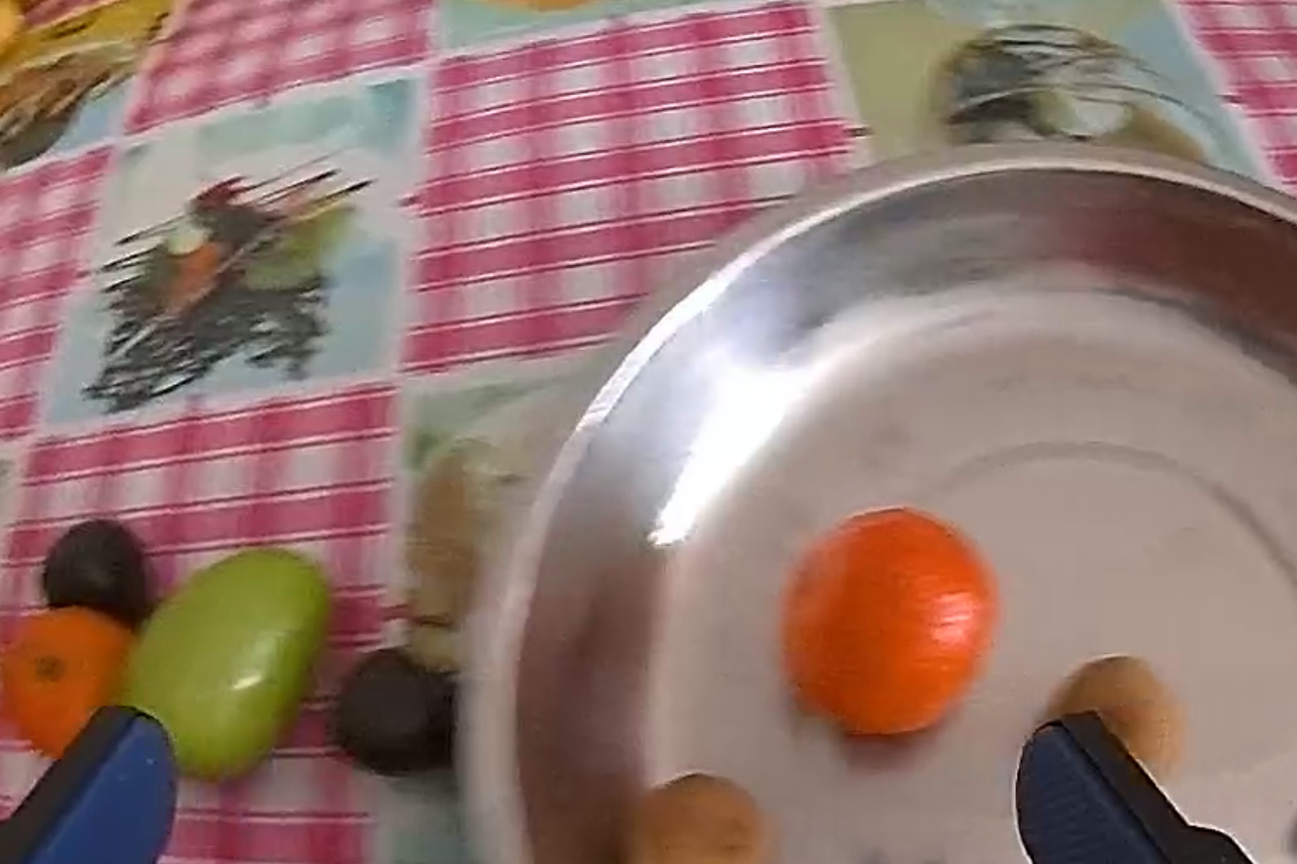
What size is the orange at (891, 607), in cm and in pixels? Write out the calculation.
Actual size ~ 4.0 cm
Edge pixels: (859, 735), (915, 512)
Apparent size = sqrt((915 - 859)**2 + (735 - 512)**2) = 230 px
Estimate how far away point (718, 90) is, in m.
0.283
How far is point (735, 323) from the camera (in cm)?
21.2
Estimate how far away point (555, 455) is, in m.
0.194
